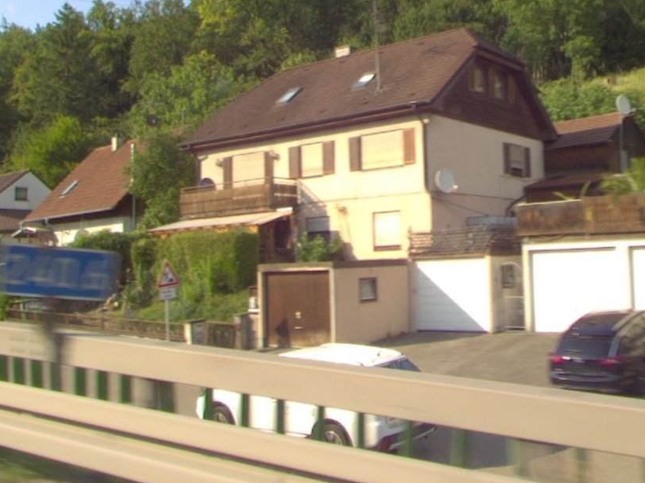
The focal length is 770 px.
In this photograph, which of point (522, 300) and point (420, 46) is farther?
point (420, 46)

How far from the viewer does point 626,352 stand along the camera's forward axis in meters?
15.1

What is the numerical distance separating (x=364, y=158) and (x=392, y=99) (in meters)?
2.33

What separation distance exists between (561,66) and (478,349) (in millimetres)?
50911

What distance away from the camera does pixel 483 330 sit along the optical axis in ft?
76.4

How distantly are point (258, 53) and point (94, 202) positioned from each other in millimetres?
40677

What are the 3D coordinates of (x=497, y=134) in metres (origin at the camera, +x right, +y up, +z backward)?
(6.89, 4.07, -29.75)

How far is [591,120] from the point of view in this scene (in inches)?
1310

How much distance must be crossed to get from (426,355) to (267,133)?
1324 cm

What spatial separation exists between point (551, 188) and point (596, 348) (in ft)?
53.5

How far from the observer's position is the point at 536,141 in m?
32.3

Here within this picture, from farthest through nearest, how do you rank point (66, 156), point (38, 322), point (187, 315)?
point (66, 156) > point (187, 315) > point (38, 322)

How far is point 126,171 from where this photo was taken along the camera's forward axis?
37.1 metres

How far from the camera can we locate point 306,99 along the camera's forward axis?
31666 millimetres

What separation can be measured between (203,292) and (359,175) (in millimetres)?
6743

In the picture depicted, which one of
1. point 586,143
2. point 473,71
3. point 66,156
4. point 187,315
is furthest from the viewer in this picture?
point 66,156

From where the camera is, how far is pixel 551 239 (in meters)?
21.8

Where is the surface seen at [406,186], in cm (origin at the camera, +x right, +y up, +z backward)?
(295, 187, -2666)

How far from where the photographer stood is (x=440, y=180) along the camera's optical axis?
26020mm

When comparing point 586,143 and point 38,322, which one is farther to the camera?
point 586,143

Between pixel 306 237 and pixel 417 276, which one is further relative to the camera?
pixel 306 237

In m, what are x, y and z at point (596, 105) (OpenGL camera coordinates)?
(13.88, 6.61, -37.85)

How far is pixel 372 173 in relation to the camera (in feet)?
90.6
